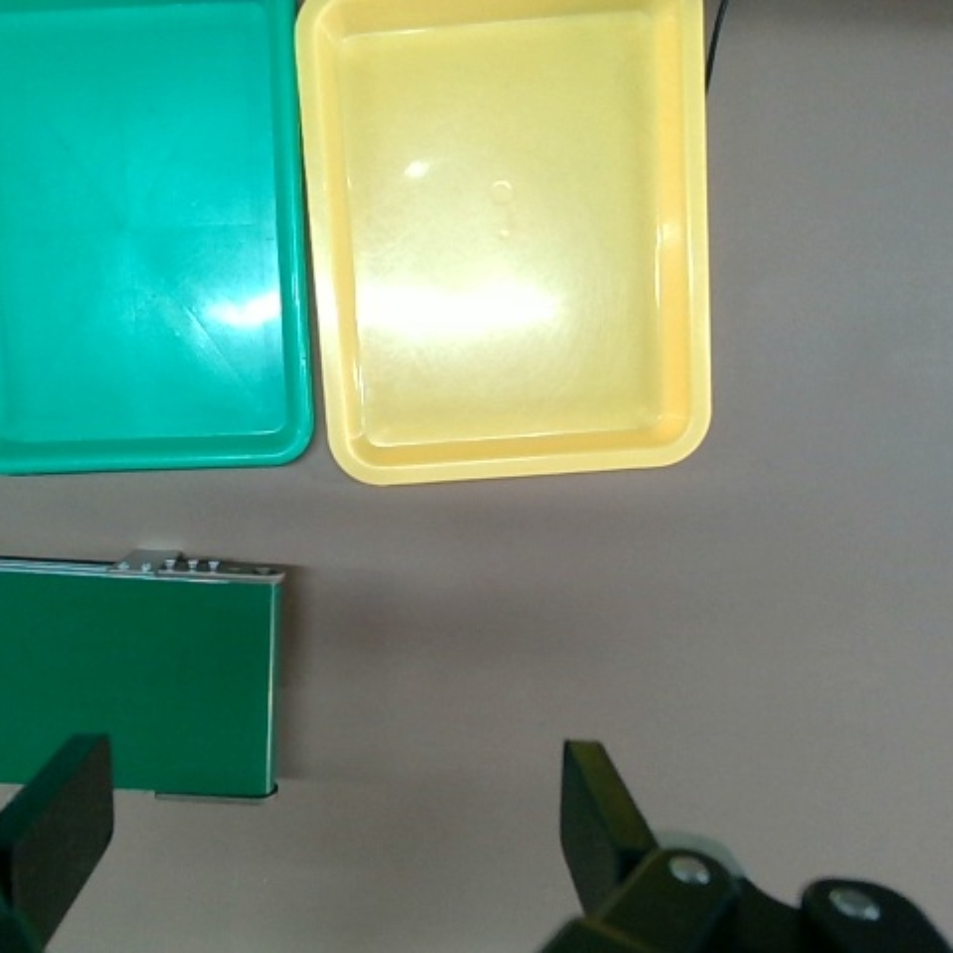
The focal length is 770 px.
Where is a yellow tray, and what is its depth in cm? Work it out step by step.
Location: (505, 149)
Edges: (314, 243), (705, 234)
Size in the image = √((705 − 314)² + (243 − 234)²) = 391 px
True size ≈ 26.3 cm
Depth = focal length × true size / size in the image = 770 × 26.3 / 391 = 51.8 cm
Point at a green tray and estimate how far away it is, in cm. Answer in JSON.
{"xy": [114, 139], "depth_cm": 53.5}
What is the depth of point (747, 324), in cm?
54.7
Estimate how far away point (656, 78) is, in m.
0.522
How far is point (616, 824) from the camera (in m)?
0.117
